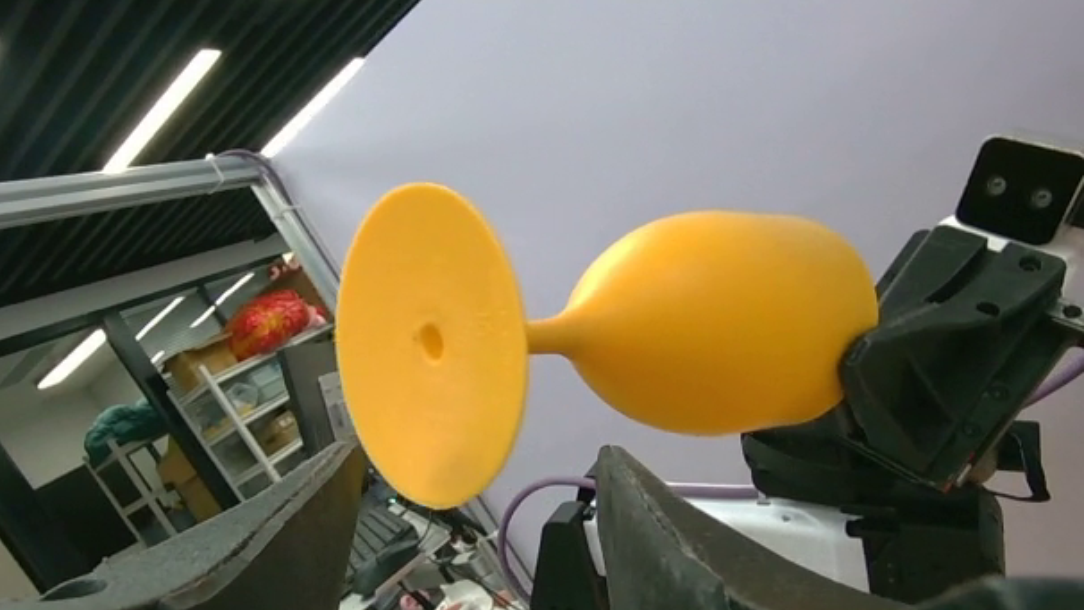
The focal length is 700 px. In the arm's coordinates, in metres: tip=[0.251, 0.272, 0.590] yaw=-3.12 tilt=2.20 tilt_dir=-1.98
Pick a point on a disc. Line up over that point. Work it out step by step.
Disc: pixel (430, 305)
Going straight down, the gripper lands at: (476, 462)
Offset right in the image ≈ 0.007 m, after correcting for the viewing angle (in raw pixels, the point is left of the landing spot)
Offset up in the image ≈ 0.009 m
Image right, in the arm's axes = (cos(yaw), sin(yaw)) = (cos(-3.12), sin(-3.12)) = (-1.000, -0.022)
Image up, in the arm's axes = (-sin(yaw), cos(yaw)) = (0.022, -1.000)
Move = offset right × image right + offset up × image up = 0.007 × (-1.000, -0.022) + 0.009 × (0.022, -1.000) = (-0.007, -0.009) m
New position = tip + move = (0.251, 0.272) + (-0.007, -0.009) = (0.244, 0.263) m
Distance to move = √((-0.007)² + (-0.009)²) = 0.011 m
Lined up already (within 0.02 m)? 0.011 < 0.02, so yes
